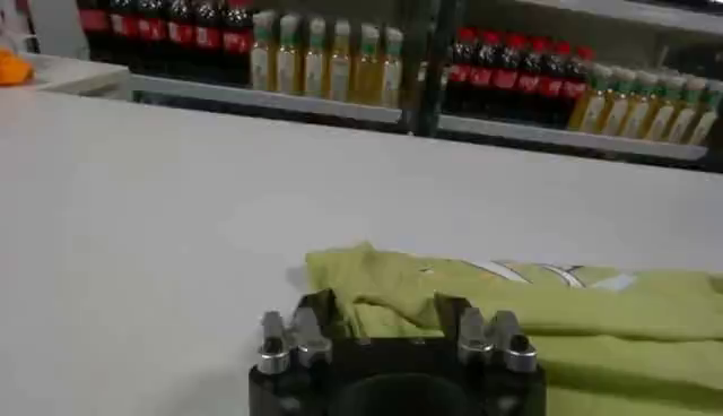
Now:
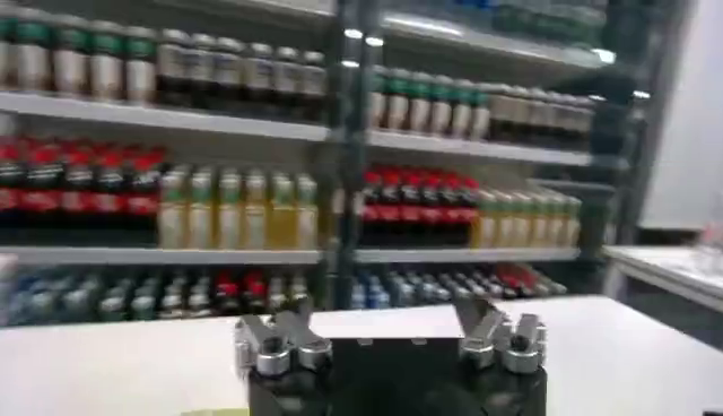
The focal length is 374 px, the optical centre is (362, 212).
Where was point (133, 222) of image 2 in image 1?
[228, 59]
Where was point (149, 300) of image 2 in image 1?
hidden
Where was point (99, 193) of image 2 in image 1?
[199, 26]
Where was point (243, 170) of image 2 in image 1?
[332, 19]
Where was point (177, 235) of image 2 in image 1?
[266, 77]
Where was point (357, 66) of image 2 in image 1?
out of view
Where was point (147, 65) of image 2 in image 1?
out of view
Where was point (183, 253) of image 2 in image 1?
[271, 95]
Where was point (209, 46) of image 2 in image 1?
out of view
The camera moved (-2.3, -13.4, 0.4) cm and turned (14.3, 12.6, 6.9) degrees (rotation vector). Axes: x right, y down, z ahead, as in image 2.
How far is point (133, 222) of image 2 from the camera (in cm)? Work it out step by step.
Same point in image 1: (228, 59)
Lens distortion: small
Without the rotation = (228, 59) rotated by (-14.3, -12.6, -6.9) degrees = (125, 172)
Parallax in y = 172 - 222 = -50 px
Pixels from centre = 172 - 212 = -40 px
Depth = (focal length · move down - pixels from centre · move ahead) / parallax = (374 · (-13.4) - (-40) · 0.4) / (-50) = (-5011.6 - (-16)) / (-50) = -4995.6 / (-50) = 99.9 cm
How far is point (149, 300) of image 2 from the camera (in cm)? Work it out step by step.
Same point in image 1: hidden, so can't triangulate
Depth by eye ≈ 102.7 cm
